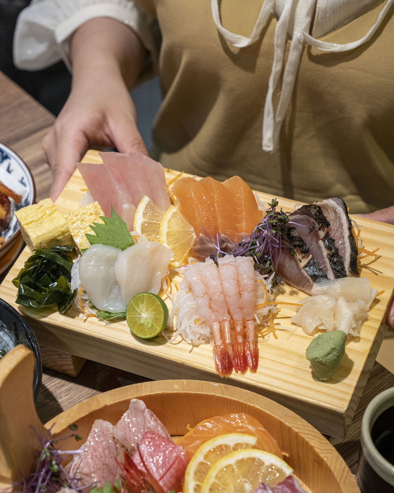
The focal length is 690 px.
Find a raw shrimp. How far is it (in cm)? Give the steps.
Pixel: (248, 307)
Edge pixels: (244, 257), (253, 372)
Span in the image = √((253 - 244)² + (372 - 257)²) = 115 px
Actual span ≈ 9.4 cm
Distance from the camera = focal length × actual span / span in the image = 690 × 9.4 / 115 = 56.4 cm
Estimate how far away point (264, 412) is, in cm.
47.0
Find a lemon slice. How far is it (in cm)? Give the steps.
Pixel: (176, 235)
Edge pixels: (171, 205), (181, 264)
Span in the image = √((181 - 171)² + (264 - 205)²) = 60 px
Actual span ≈ 5.3 cm
Distance from the camera = focal length × actual span / span in the image = 690 × 5.3 / 60 = 61.0 cm
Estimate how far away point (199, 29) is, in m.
0.684
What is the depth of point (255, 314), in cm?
56.7
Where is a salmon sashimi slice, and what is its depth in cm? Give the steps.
Pixel: (229, 427)
Edge pixels: (186, 433), (269, 433)
Span in the image = 269 - 186 = 83 px
Actual span ≈ 5.7 cm
Distance from the camera = focal length × actual span / span in the image = 690 × 5.7 / 83 = 47.4 cm
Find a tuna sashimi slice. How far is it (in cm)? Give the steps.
Pixel: (102, 455)
Edge pixels: (88, 485), (113, 426)
Span in the image = √((113 - 88)² + (485 - 426)²) = 64 px
Actual span ≈ 4.2 cm
Distance from the camera = focal length × actual span / span in the image = 690 × 4.2 / 64 = 45.3 cm
